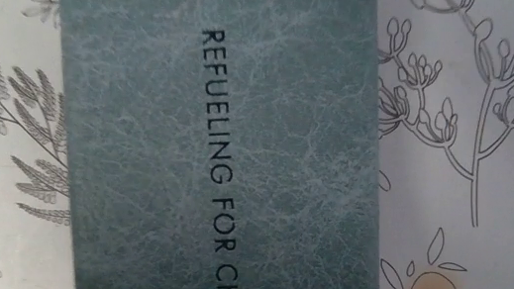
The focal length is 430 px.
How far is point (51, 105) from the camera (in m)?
0.124
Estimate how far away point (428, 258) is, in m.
0.119
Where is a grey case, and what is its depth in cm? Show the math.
Location: (220, 48)
Edges: (71, 199), (375, 196)
Span in the image = sqrt((375 - 71)^2 + (199 - 196)^2) = 304 px
Real span ≈ 6.3 cm
Depth = focal length * real span / span in the image = 430 * 6.3 / 304 = 8.9 cm
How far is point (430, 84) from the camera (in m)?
0.116
